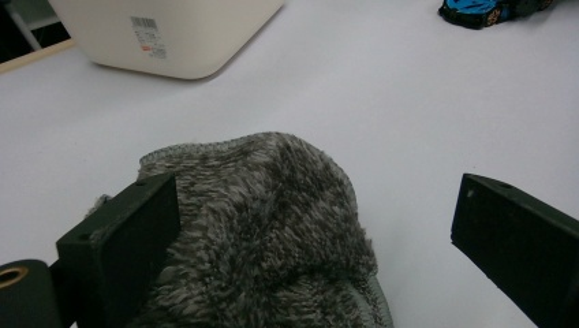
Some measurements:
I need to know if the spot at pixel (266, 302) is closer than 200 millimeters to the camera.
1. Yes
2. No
1
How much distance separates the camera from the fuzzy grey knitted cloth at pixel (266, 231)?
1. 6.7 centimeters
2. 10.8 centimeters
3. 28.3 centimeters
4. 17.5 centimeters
2
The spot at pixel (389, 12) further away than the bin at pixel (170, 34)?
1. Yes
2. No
1
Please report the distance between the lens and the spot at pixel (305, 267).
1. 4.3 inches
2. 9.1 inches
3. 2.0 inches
1
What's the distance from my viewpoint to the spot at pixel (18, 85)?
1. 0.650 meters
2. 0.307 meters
2
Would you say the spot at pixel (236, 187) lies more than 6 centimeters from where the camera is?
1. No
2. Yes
2
